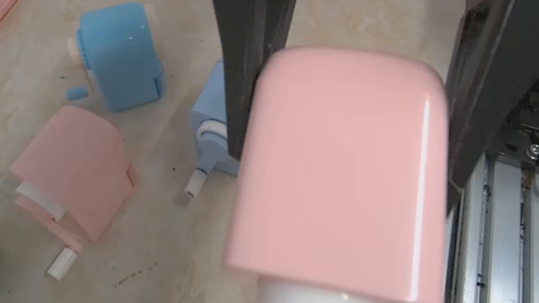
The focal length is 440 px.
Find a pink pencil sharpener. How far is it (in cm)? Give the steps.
Location: (340, 211)
Opposite edges: (229, 235), (445, 238)
Span in the image = √((445 - 229)² + (238 - 235)²) = 216 px
Actual span ≈ 4.8 cm
Distance from the camera = focal length · actual span / span in the image = 440 · 4.8 / 216 = 9.8 cm
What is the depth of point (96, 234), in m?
0.33
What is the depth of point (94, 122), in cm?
31.1
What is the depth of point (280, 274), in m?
0.10
